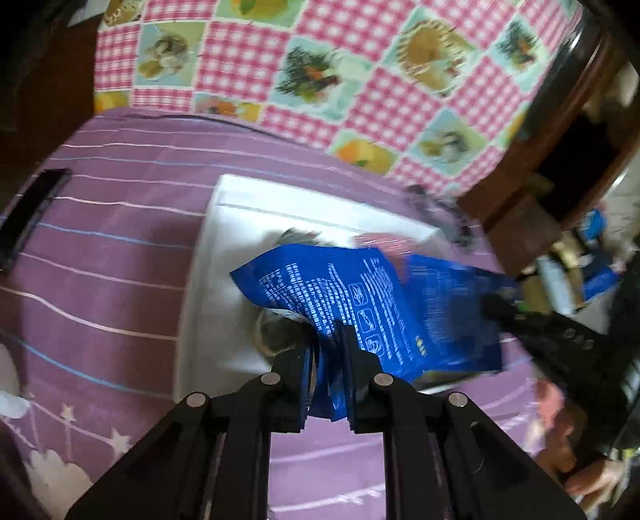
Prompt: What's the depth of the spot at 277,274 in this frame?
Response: About 122 millimetres

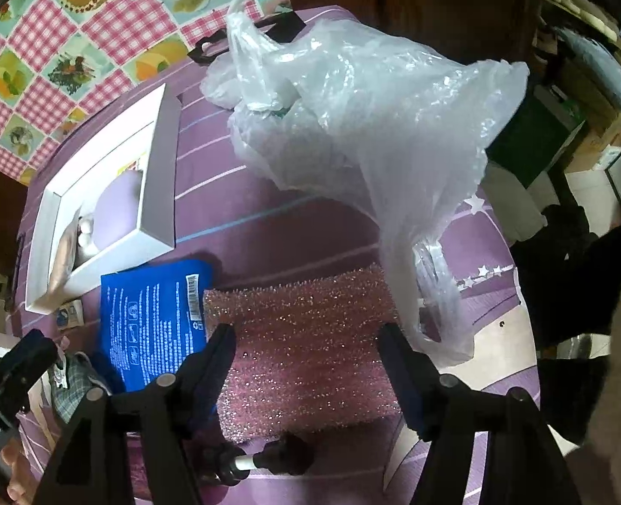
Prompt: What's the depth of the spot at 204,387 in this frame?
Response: About 74 millimetres

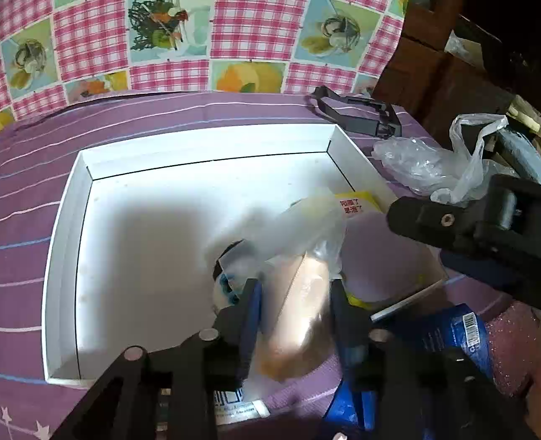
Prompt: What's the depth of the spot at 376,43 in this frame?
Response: About 324 millimetres

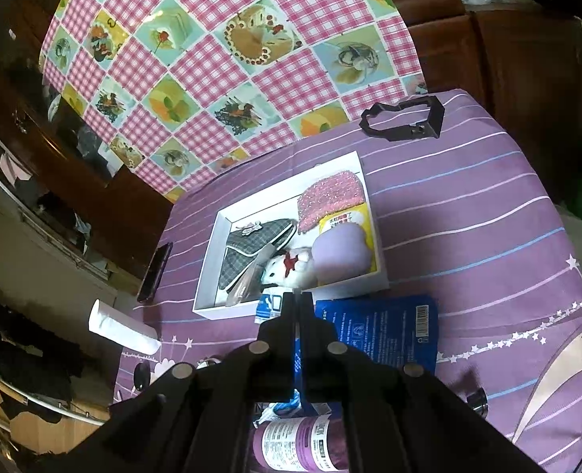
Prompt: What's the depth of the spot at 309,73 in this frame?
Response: About 375 millimetres

